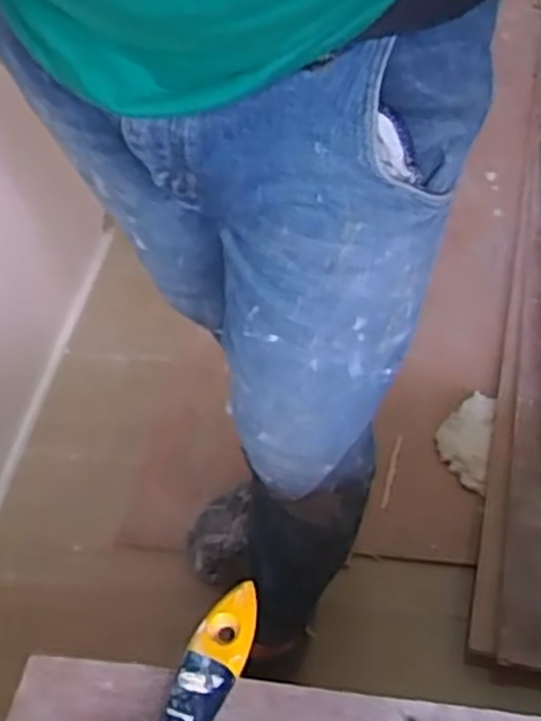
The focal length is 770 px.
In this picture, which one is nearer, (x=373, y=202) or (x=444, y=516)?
(x=373, y=202)

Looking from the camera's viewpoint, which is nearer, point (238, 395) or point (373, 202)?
point (373, 202)

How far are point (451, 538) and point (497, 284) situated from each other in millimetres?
501

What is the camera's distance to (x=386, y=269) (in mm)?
509

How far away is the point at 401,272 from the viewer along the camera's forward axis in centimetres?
51.1

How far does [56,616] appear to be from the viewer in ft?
3.663

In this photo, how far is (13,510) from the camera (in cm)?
123.5

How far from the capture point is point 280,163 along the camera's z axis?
1.482 feet

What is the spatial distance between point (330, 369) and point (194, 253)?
7.50 inches

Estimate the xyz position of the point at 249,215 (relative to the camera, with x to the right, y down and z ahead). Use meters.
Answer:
(-0.012, -0.094, 0.512)

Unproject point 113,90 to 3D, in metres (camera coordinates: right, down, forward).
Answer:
(-0.085, -0.148, 0.446)

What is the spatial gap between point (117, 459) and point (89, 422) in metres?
0.103

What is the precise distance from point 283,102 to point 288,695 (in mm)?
314

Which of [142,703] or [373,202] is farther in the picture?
[373,202]

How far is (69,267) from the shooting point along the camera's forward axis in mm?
1460

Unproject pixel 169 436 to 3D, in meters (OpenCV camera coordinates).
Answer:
(-0.161, 0.124, 1.267)

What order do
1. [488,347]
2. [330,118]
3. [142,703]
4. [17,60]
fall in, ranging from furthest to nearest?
[488,347] → [17,60] → [330,118] → [142,703]

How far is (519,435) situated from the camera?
3.740ft

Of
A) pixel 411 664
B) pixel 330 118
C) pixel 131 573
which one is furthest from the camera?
pixel 131 573

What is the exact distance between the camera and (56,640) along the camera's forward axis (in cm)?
109.2

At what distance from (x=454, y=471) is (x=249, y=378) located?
0.627 metres

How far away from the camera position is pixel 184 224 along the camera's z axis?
0.652 metres

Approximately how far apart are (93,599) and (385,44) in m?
0.923
